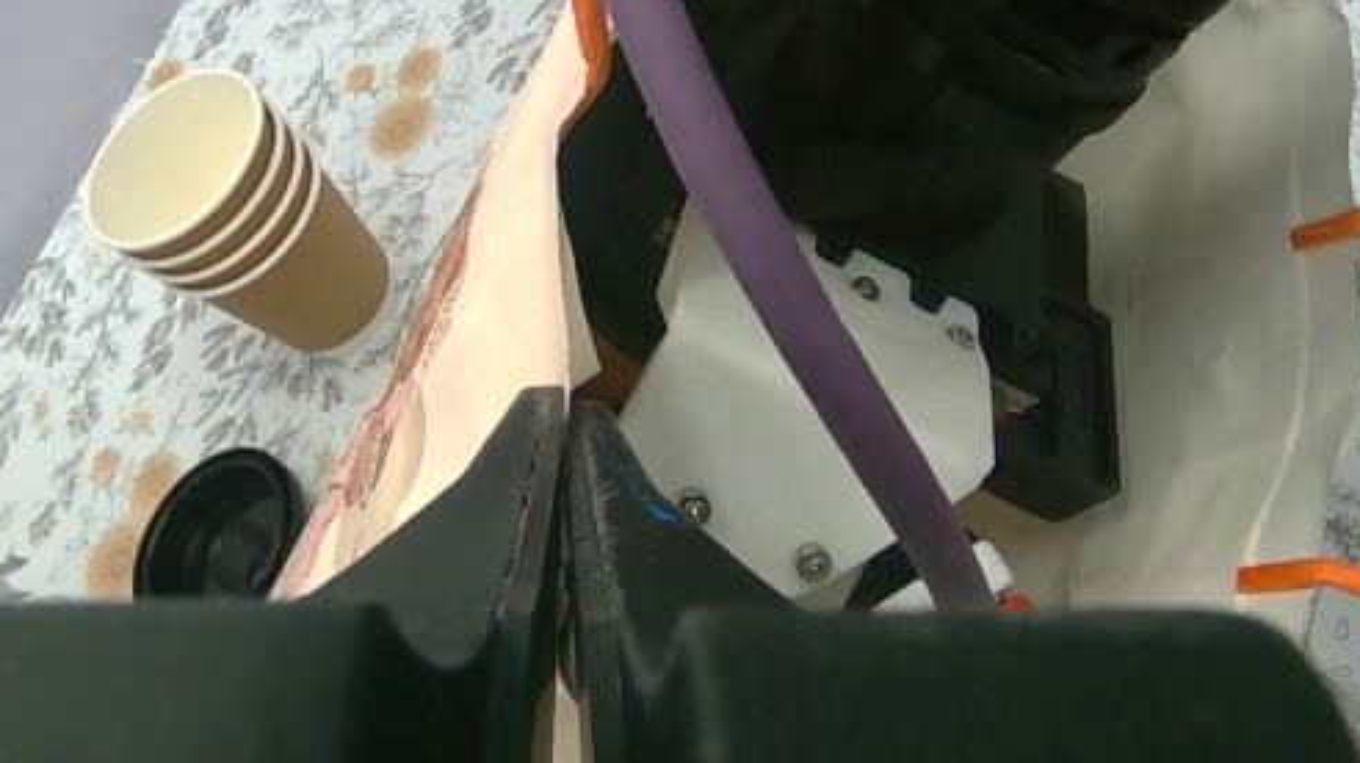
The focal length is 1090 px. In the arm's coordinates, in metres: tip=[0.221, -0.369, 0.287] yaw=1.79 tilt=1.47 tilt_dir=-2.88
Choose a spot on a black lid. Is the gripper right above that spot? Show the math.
Black lid: at (219, 540)
Spot straight below the gripper: (866, 758)
Offset right in the picture ~ -0.277 m
Offset up in the picture ~ 0.108 m
Picture right, in the arm's axes = (cos(yaw), sin(yaw)) = (cos(1.79), sin(1.79)) = (-0.217, 0.976)
Picture up, in the arm's axes = (-sin(yaw), cos(yaw)) = (-0.976, -0.217)
Move = offset right * picture right + offset up * picture up = -0.277 * (-0.217, 0.976) + 0.108 * (-0.976, -0.217) = (-0.045, -0.294) m
Target = tip + move = (0.221, -0.369) + (-0.045, -0.294) = (0.176, -0.663) m
Distance to move = sqrt((-0.045)**2 + (-0.294)**2) = 0.297 m
Lined up (within 0.02 m)? 0.297 >= 0.02, so no
